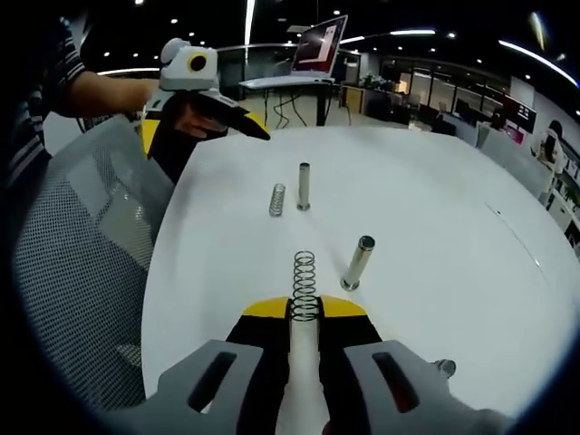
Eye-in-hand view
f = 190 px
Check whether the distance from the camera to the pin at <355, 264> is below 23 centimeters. Yes.
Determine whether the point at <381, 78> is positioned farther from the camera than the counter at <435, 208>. Yes.
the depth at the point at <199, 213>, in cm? Estimated at 23.2 centimeters.
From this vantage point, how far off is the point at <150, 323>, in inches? 4.5 inches or so.
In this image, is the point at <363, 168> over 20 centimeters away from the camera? Yes.
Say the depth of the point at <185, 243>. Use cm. Looks like 19.2 centimeters.
